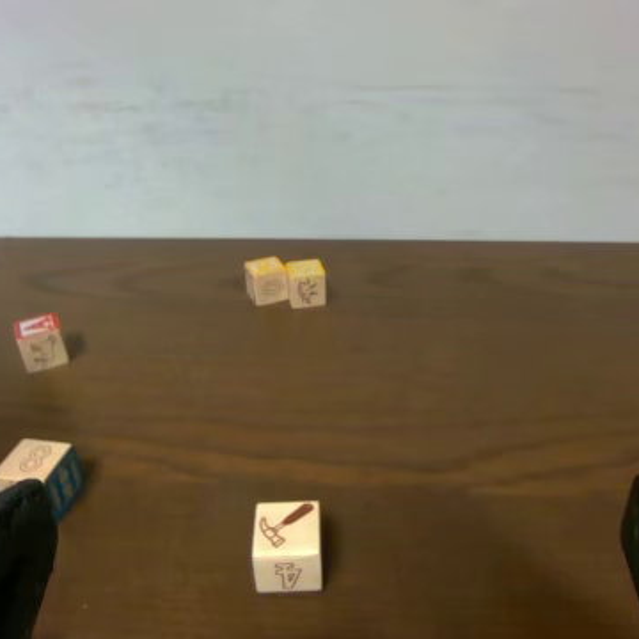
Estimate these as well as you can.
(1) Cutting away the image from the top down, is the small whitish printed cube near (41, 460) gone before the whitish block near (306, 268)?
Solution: no
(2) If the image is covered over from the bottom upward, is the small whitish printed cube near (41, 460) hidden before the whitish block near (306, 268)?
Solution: yes
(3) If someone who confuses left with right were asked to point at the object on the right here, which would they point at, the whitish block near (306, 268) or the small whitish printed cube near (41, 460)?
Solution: the small whitish printed cube
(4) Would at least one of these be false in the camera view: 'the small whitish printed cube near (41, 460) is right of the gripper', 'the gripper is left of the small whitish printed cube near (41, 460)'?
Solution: yes
